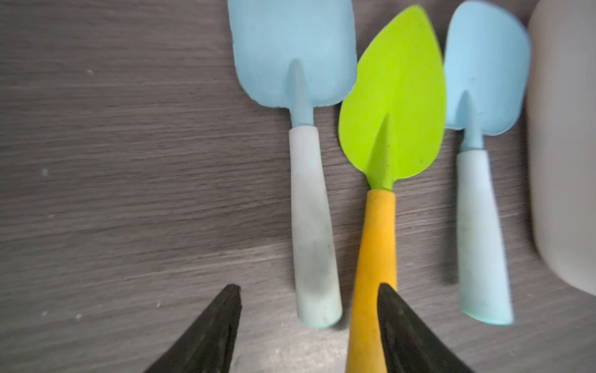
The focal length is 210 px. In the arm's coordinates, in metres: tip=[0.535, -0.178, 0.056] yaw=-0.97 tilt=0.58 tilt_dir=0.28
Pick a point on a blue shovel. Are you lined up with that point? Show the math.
Blue shovel: at (295, 38)
Spot straight below the gripper: (297, 282)
Error right in the picture ≈ -0.002 m
Error up in the picture ≈ 0.128 m
Picture right, in the arm's axes = (cos(yaw), sin(yaw)) = (cos(-0.97), sin(-0.97)) = (0.565, -0.825)
Picture up, in the arm's axes = (-sin(yaw), cos(yaw)) = (0.825, 0.565)
Move = error right × picture right + error up × picture up = -0.002 × (0.565, -0.825) + 0.128 × (0.825, 0.565) = (0.104, 0.074) m
Goal = tip + move = (0.535, -0.178) + (0.104, 0.074) = (0.639, -0.104) m
Distance to move = √(0.104² + 0.074²) = 0.128 m
Lined up (within 0.02 m)? 0.128 ≥ 0.02, so no
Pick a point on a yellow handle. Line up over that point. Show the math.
Yellow handle: at (377, 260)
Spot straight below the gripper: (297, 282)
Error right in the picture ≈ 0.044 m
Error up in the picture ≈ 0.010 m
Picture right, in the arm's axes = (cos(yaw), sin(yaw)) = (cos(-0.97), sin(-0.97)) = (0.565, -0.825)
Picture up, in the arm's axes = (-sin(yaw), cos(yaw)) = (0.825, 0.565)
Move = error right × picture right + error up × picture up = 0.044 × (0.565, -0.825) + 0.010 × (0.825, 0.565) = (0.033, -0.031) m
Goal = tip + move = (0.535, -0.178) + (0.033, -0.031) = (0.568, -0.209) m
Distance to move = √(0.033² + (-0.031)²) = 0.045 m
Lined up to begin with (within 0.02 m)? 0.045 ≥ 0.02, so no
